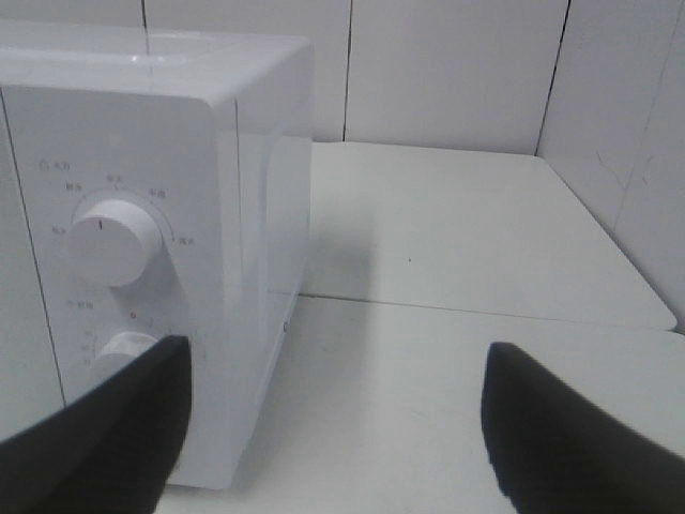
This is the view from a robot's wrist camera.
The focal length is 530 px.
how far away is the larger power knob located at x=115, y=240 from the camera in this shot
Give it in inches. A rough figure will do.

9

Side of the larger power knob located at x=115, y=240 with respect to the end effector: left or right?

left

